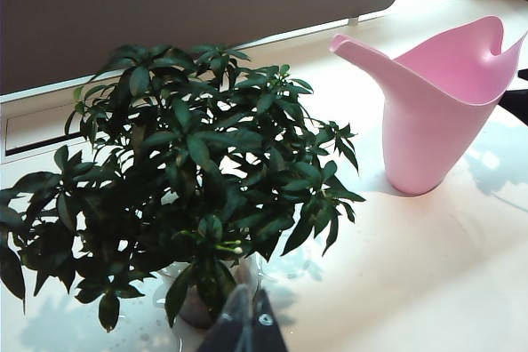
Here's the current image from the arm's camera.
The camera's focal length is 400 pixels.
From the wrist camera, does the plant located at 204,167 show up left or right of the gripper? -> Looks like left.
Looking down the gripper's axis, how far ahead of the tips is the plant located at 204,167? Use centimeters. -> 11.0 centimeters from the fingertips.
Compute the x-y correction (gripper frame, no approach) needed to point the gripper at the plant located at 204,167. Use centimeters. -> It's 3.7 centimeters to the left and 3.3 centimeters down.
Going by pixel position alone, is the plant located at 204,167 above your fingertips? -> Yes.
